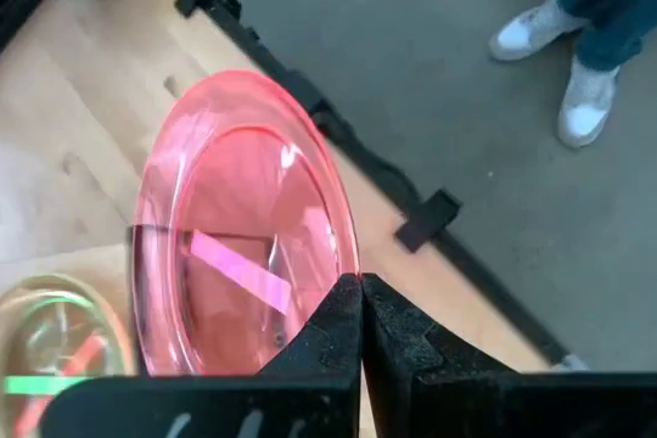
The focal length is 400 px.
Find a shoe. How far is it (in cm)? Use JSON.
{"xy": [590, 91], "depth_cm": 92.9}
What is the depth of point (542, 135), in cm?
104.9
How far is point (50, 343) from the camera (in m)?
0.290
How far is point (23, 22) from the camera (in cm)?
56.1
